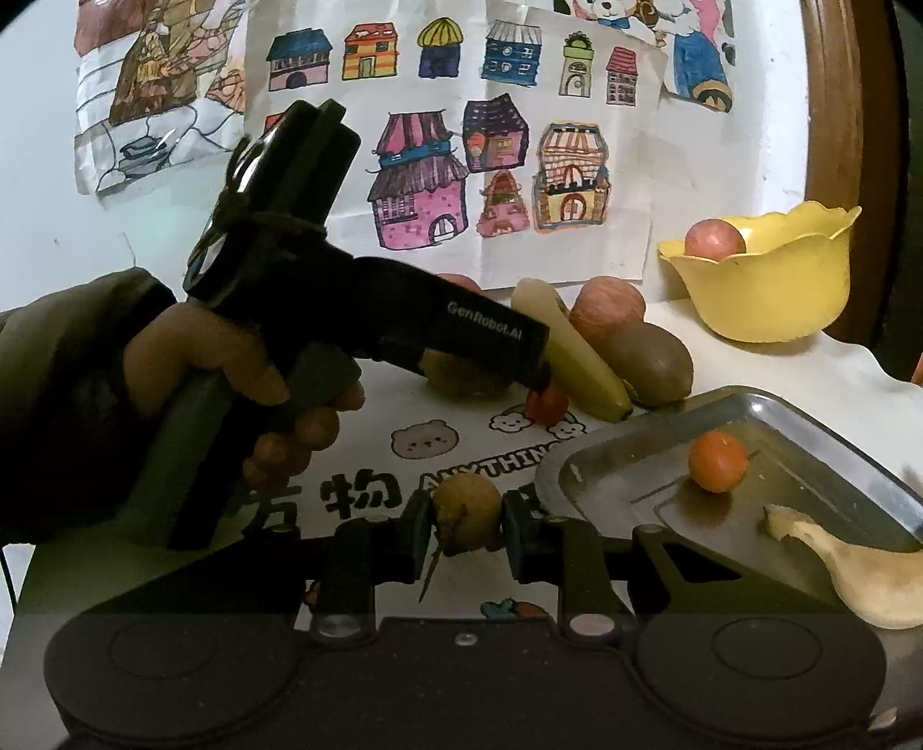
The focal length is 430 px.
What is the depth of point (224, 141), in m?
0.232
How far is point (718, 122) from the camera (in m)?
0.350
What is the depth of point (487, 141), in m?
0.296
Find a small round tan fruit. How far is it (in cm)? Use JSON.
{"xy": [466, 511], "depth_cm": 11.8}
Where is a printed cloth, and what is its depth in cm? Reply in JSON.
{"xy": [404, 456], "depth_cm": 23.3}
